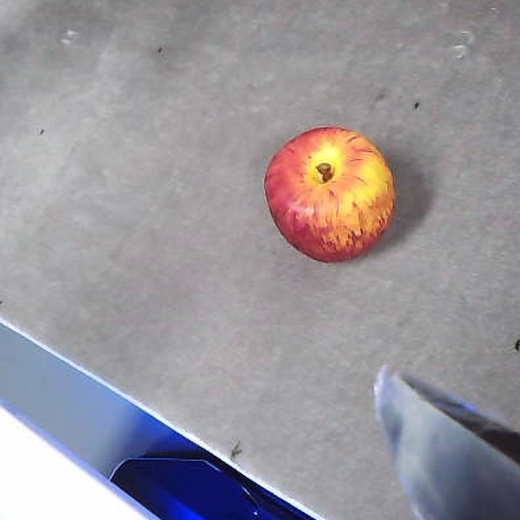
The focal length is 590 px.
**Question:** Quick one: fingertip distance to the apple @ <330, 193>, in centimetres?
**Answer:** 20.8cm

